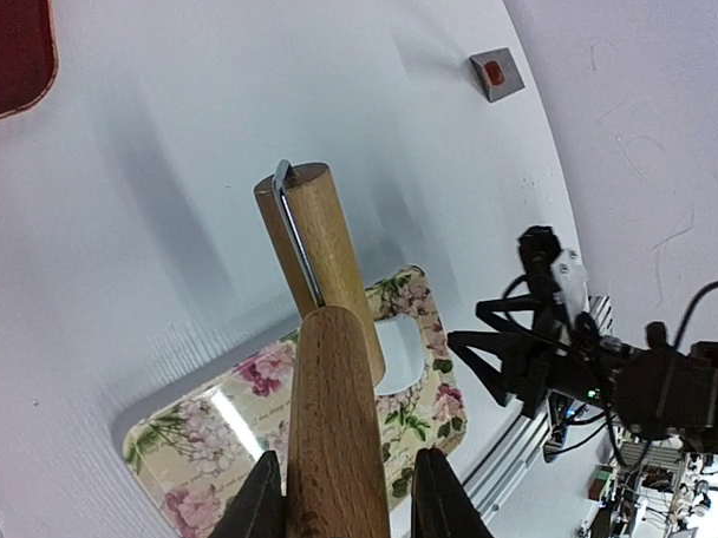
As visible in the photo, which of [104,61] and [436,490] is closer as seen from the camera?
[436,490]

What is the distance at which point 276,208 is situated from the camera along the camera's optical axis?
0.454 ft

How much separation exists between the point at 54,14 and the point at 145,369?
0.866 feet

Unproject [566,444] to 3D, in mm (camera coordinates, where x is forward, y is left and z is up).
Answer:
(606, -369, -312)

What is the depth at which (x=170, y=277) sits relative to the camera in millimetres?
250

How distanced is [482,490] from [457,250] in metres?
0.31

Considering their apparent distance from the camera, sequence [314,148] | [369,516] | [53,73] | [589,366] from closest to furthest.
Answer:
[369,516], [53,73], [589,366], [314,148]

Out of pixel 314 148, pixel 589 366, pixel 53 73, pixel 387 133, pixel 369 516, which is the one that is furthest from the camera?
pixel 387 133

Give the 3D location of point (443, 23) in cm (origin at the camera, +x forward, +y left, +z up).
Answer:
(44.6, -11.0, 31.8)

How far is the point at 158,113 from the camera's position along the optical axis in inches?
9.63

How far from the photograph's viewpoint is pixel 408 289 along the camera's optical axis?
0.38m

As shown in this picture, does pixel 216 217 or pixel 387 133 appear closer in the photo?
pixel 216 217

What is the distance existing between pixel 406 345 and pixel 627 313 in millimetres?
574

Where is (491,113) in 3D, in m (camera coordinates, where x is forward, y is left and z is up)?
(0.496, -0.180, 0.209)

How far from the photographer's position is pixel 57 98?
0.20 metres

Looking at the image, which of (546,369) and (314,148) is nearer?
(546,369)

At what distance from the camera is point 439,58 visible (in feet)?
1.43

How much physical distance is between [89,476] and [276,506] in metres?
0.23

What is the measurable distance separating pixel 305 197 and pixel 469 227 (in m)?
0.34

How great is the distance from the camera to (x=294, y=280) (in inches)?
5.91

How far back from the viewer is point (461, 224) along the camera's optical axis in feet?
1.44

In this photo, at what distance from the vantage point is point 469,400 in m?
0.44

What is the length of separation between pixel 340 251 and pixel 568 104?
0.65 meters
